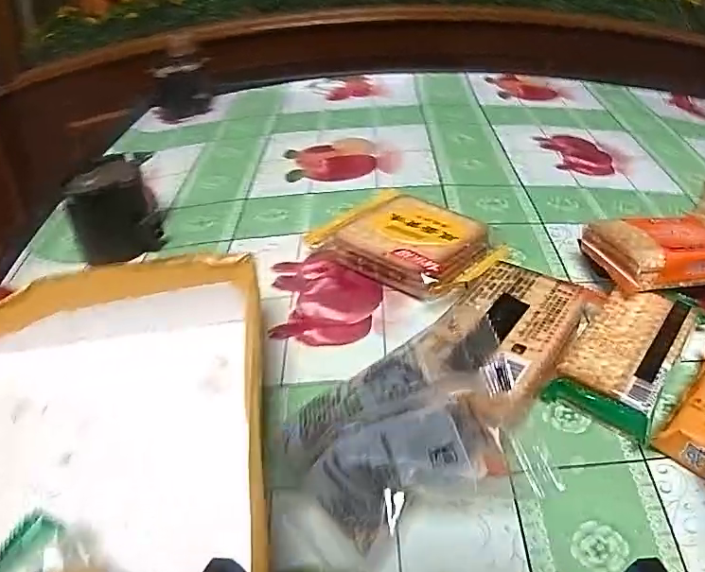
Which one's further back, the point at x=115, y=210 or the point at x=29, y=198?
The point at x=29, y=198
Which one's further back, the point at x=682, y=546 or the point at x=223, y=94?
The point at x=223, y=94
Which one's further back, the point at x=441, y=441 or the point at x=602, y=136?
The point at x=602, y=136
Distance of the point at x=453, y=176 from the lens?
43.6 centimeters
